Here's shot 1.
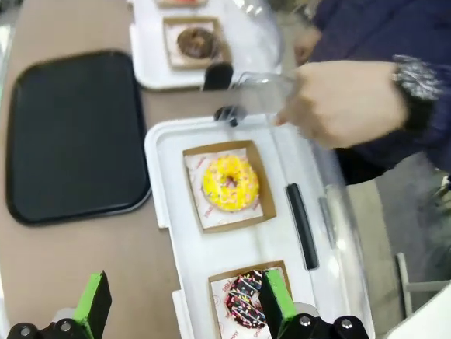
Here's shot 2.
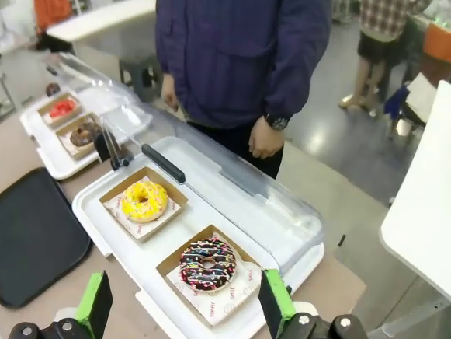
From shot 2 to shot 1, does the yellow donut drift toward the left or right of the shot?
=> Right
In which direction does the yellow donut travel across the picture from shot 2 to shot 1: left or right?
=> Right
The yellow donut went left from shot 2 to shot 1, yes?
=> No
